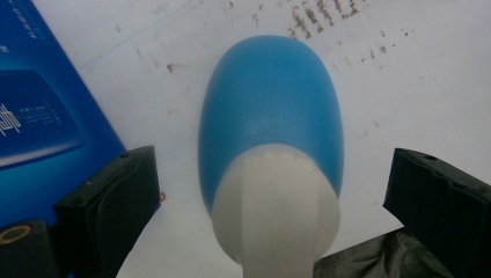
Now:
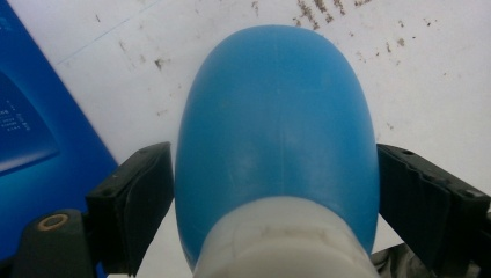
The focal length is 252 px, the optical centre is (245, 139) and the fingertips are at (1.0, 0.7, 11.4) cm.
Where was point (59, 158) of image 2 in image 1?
[84, 148]
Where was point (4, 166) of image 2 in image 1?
[40, 153]
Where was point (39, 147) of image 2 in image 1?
[68, 139]
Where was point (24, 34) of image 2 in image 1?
[54, 42]
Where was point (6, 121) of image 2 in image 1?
[43, 115]
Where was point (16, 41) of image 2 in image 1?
[48, 48]
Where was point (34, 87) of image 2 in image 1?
[62, 87]
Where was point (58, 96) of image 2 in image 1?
[81, 96]
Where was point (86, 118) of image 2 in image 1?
[104, 116]
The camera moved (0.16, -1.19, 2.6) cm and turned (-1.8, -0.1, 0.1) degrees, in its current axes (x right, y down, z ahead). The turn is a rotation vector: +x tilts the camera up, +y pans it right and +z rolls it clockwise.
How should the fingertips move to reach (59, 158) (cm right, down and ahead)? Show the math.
Same point in image 1: (84, 148)
Lens distortion: small
Corrected for the turn = (84, 148) rotated by (1.8, 0.1, -0.1) degrees = (85, 140)
Disparity in x = 85 − 59 = 26 px
Pixels from centre = 85 − 245 = -160 px
Depth = (focal length × move right − pixels from centre × move ahead) / disparity = (252 × 0.16 − (-160) × 2.6) / 26 = (40.32 − (-416)) / 26 = 456.32 / 26 = 17.6 cm
Right of the camera ≈ -13.2 cm
Down from the camera ≈ 1.3 cm
From the fingertips = (right, down, depth) − fingertips = (-13.2, 1.3, 17.6) − (1.0, 0.7, 11.4) = (-14.2, 0.6, 6.2) cm
Between the fingers? no
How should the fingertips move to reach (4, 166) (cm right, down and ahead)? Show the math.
Same point in image 1: (40, 153)
Lens distortion: small
Corrected for the turn = (40, 153) rotated by (1.8, 0.1, -0.1) degrees = (41, 145)
Disparity in x = 41 − 4 = 37 px
Pixels from centre = 41 − 245 = -204 px
Depth = (focal length × move right − pixels from centre × move ahead) / disparity = (252 × 0.16 − (-204) × 2.6) / 37 = (40.32 − (-530.4)) / 37 = 570.72 / 37 = 15.4 cm
Right of the camera ≈ -14.9 cm
Down from the camera ≈ 1.7 cm
From the fingertips = (right, down, depth) − fingertips = (-14.9, 1.7, 15.4) − (1.0, 0.7, 11.4) = (-15.9, 1.0, 4.0) cm
Between the fingers? no
